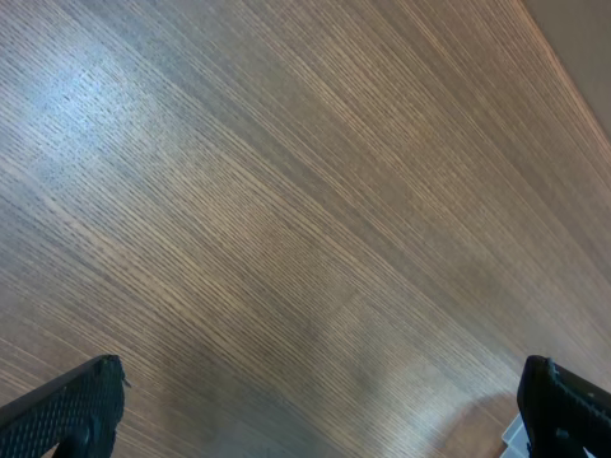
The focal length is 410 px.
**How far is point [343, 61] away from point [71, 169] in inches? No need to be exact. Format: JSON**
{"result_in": 8}

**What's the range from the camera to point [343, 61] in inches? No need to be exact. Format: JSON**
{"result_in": 12}

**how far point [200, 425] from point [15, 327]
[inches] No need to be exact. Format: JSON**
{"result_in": 5}

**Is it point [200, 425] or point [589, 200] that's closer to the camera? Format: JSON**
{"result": "point [200, 425]"}

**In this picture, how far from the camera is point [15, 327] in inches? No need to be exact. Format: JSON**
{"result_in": 10}

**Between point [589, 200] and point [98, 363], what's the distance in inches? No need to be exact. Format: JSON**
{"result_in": 17}

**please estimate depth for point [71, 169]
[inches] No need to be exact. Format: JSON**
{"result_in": 10}

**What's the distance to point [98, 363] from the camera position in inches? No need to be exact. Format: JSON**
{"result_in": 3}

